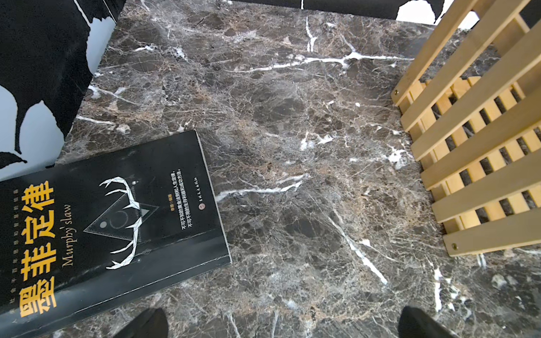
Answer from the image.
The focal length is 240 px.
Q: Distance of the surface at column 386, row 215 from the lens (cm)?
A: Depth: 26.8 cm.
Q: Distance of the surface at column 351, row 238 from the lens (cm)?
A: Depth: 25.7 cm.
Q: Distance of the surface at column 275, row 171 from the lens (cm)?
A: Depth: 28.7 cm.
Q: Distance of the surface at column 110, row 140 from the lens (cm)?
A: Depth: 29.8 cm.
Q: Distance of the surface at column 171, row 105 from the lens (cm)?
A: Depth: 32.0 cm.
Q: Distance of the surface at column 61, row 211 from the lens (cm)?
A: Depth: 24.7 cm.
